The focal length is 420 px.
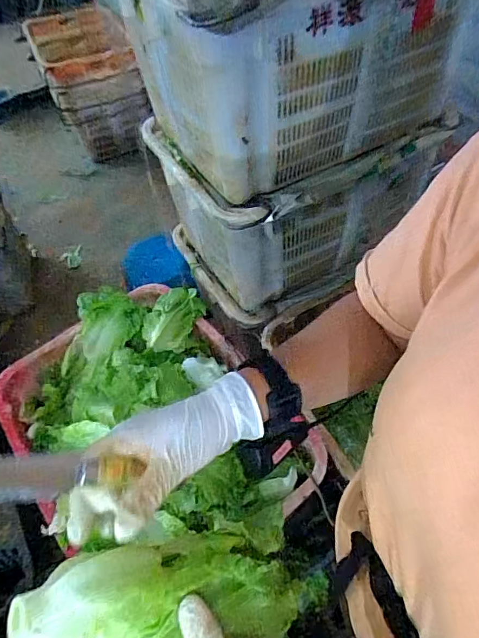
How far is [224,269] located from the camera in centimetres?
103.7

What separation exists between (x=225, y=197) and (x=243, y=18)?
0.331m

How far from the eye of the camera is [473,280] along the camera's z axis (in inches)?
9.71

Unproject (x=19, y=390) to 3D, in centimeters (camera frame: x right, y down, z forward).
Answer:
(-51.0, 16.6, 104.1)

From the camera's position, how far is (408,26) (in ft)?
2.318

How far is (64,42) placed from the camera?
2.175m

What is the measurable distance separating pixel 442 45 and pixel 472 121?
12.20 inches

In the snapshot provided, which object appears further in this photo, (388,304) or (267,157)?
(267,157)

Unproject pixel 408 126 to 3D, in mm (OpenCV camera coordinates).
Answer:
(388, -439, 927)

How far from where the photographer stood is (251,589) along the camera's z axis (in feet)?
1.029

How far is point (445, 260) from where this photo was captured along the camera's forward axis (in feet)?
0.916

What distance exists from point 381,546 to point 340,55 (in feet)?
2.352

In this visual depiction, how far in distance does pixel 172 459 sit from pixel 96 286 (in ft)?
5.455

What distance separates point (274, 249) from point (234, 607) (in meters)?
0.723

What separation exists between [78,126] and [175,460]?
2.273 m

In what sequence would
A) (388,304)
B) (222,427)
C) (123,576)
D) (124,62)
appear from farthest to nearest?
(124,62), (388,304), (222,427), (123,576)

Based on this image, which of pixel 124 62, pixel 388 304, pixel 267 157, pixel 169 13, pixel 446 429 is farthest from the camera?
pixel 124 62

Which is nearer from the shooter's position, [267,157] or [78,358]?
[267,157]

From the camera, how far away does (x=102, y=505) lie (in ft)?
1.025

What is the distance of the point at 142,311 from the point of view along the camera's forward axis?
1.076 m

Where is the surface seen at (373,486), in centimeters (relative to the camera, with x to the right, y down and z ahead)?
(10.4, 12.9, 32.3)

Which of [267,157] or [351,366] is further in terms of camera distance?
[267,157]

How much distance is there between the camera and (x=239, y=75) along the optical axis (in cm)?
62.4
